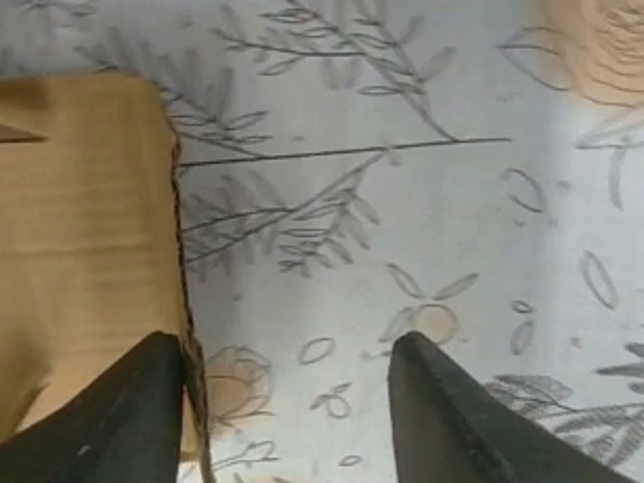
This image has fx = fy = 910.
**Question:** Camera-to-surface at (435,311) range?
**Answer:** ~193 millimetres

**Question:** In this picture, how far from the camera is the surface at (428,202)?
**Answer:** ~186 millimetres

**Question:** Find the distance between the surface at (40,85) and the camera.
**Answer:** ~182 millimetres

**Question:** Distance of the surface at (435,311) relative to the surface at (40,85)?
**Answer:** ~94 millimetres

